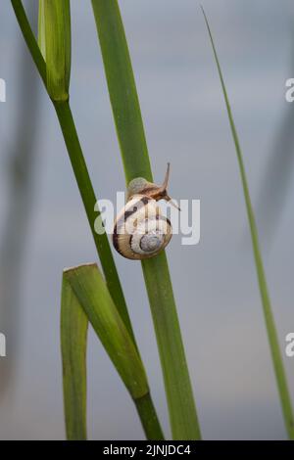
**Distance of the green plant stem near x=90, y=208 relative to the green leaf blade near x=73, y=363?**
0.045 m.

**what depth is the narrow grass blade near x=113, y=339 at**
0.247 m.

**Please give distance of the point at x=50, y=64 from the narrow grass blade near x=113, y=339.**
0.080 m.

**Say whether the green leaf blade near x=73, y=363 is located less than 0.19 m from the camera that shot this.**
No.

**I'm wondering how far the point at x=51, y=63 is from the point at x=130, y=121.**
0.028 m.

